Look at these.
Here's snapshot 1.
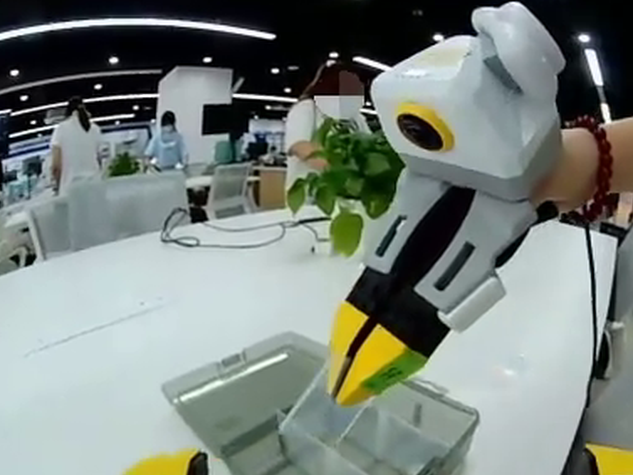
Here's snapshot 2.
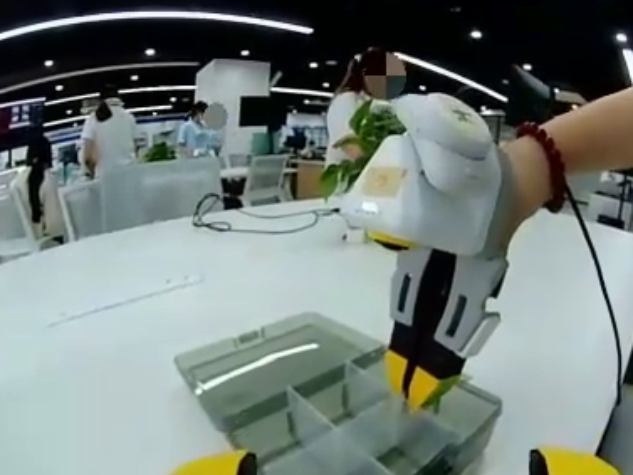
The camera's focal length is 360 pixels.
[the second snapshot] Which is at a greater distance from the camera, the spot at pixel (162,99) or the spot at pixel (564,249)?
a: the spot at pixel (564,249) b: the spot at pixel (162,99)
b
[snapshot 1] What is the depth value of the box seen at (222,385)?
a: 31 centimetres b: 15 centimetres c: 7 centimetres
a
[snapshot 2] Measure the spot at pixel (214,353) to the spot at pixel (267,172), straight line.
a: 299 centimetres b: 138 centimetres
a
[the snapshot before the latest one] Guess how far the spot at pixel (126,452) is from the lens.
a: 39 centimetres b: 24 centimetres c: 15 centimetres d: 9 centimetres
b
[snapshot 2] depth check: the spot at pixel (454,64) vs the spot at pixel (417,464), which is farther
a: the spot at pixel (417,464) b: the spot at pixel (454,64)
b
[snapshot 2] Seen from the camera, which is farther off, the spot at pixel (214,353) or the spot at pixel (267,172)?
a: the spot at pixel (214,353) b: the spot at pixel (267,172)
b
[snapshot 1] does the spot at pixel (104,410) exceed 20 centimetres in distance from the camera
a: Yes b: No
a
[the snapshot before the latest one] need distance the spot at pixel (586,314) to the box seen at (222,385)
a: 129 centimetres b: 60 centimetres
b
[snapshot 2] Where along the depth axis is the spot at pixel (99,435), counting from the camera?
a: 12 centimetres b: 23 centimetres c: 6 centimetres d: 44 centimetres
b
